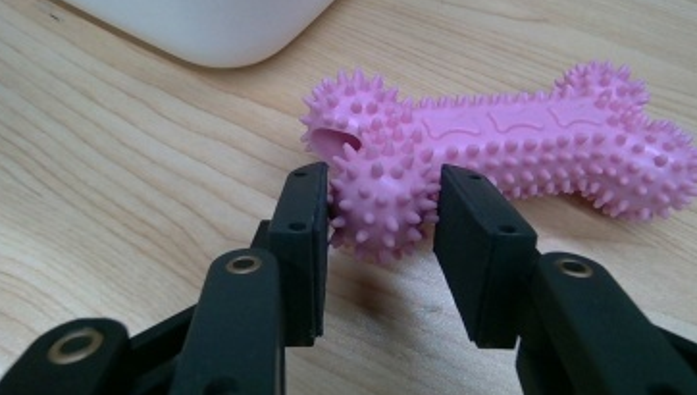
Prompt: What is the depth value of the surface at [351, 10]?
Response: 18.8 cm.

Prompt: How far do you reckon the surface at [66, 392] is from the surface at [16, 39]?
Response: 18.2 cm.

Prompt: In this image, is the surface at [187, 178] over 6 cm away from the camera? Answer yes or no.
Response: Yes.

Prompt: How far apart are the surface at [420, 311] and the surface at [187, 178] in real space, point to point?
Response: 8.8 cm.

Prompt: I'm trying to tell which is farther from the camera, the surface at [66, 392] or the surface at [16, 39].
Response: The surface at [16, 39].

